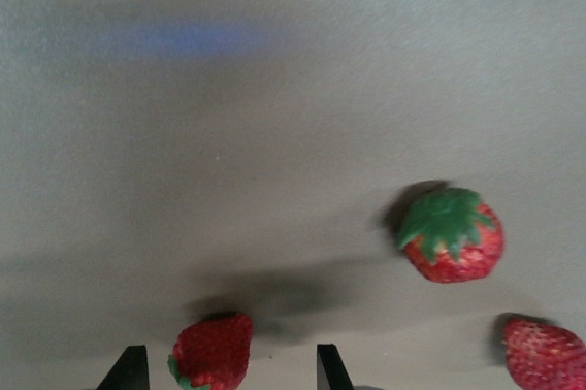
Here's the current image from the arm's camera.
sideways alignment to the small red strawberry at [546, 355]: Right: 12.8 cm
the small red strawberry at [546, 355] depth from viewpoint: 16.2 cm
